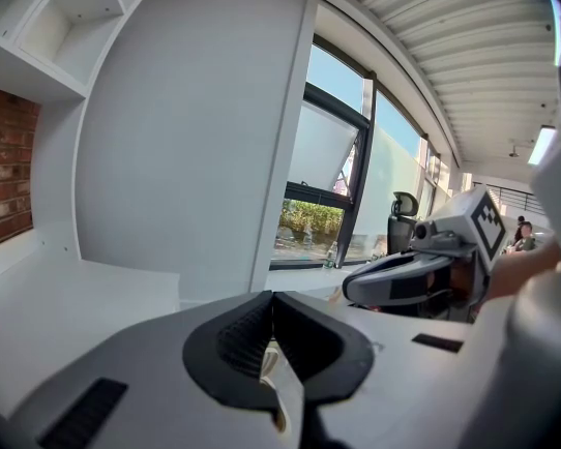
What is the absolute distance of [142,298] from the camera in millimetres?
301

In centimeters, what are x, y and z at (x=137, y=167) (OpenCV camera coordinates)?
(-65.5, -25.6, 52.4)

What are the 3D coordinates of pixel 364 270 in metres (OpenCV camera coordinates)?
(0.090, 0.050, 0.156)

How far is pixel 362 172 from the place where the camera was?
4.499 ft

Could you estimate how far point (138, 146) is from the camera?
500 mm

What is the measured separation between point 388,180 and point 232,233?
1924mm

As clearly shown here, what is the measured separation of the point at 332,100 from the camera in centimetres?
106.4

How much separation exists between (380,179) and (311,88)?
4.102 ft

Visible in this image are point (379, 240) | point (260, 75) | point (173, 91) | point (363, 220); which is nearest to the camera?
point (173, 91)

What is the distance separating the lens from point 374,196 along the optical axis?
163.1 cm

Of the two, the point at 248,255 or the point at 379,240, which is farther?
the point at 379,240

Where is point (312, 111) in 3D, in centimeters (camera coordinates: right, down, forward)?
(28.6, -97.4, 114.9)

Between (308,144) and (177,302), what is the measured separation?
4.494ft

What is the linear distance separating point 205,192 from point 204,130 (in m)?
0.299

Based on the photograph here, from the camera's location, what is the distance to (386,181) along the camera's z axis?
1.682 m

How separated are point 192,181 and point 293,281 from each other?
38.86 inches

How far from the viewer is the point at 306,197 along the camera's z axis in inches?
47.62

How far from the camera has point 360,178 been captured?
1.391m

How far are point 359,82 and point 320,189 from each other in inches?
52.56

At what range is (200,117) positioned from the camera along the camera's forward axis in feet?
1.898

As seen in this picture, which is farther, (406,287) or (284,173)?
(284,173)

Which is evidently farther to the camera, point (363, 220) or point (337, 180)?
point (363, 220)

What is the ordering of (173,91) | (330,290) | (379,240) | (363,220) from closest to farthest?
1. (173,91)
2. (330,290)
3. (363,220)
4. (379,240)
